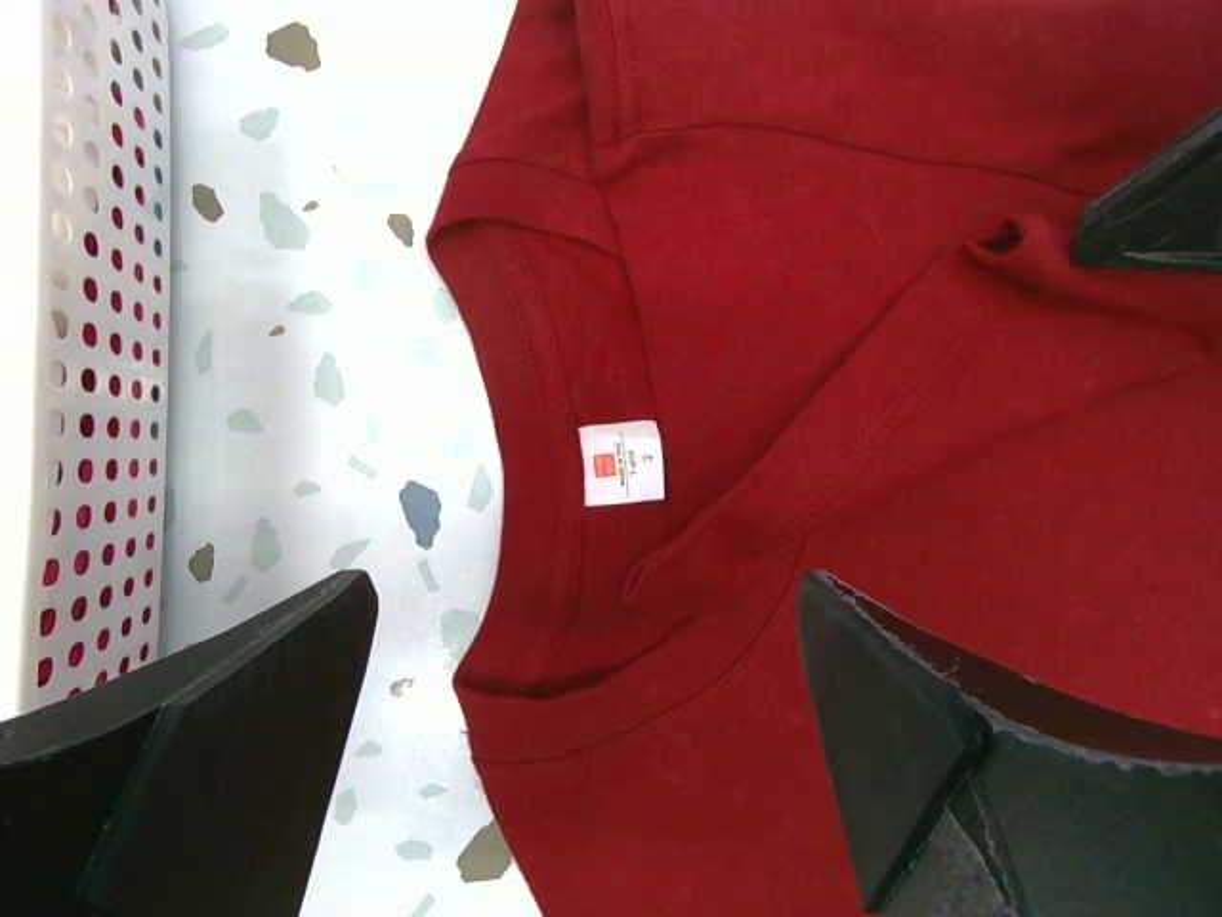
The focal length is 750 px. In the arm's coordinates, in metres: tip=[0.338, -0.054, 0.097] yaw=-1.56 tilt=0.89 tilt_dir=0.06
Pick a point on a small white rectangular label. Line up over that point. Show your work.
Small white rectangular label: at (621, 453)
Going straight down, the gripper lands at: (608, 556)
Offset right in the image ~ 0.004 m
Offset up in the image ~ 0.031 m
Image right, in the arm's axes = (cos(yaw), sin(yaw)) = (cos(-1.56), sin(-1.56)) = (0.011, -1.000)
Image up, in the arm's axes = (-sin(yaw), cos(yaw)) = (1.000, 0.011)
Move = offset right * image right + offset up * image up = 0.004 * (0.011, -1.000) + 0.031 * (1.000, 0.011) = (0.031, -0.004) m
Target = tip + move = (0.338, -0.054) + (0.031, -0.004) = (0.369, -0.058) m
Distance to move = sqrt(0.031**2 + (-0.004)**2) = 0.031 m
Lined up before the move (within 0.02 m)? 0.031 >= 0.02, so no
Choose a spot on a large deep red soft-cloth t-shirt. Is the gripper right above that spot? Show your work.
Large deep red soft-cloth t-shirt: at (766, 228)
Going straight down, the gripper lands at: (608, 556)
Offset right in the image ~ 0.049 m
Offset up in the image ~ 0.101 m
Image right, in the arm's axes = (cos(yaw), sin(yaw)) = (cos(-1.56), sin(-1.56)) = (0.011, -1.000)
Image up, in the arm's axes = (-sin(yaw), cos(yaw)) = (1.000, 0.011)
Move = offset right * image right + offset up * image up = 0.049 * (0.011, -1.000) + 0.101 * (1.000, 0.011) = (0.102, -0.048) m
Target = tip + move = (0.338, -0.054) + (0.102, -0.048) = (0.440, -0.102) m
Distance to move = sqrt(0.102**2 + (-0.048)**2) = 0.113 m
Lined up (within 0.02 m)? 0.113 >= 0.02, so no
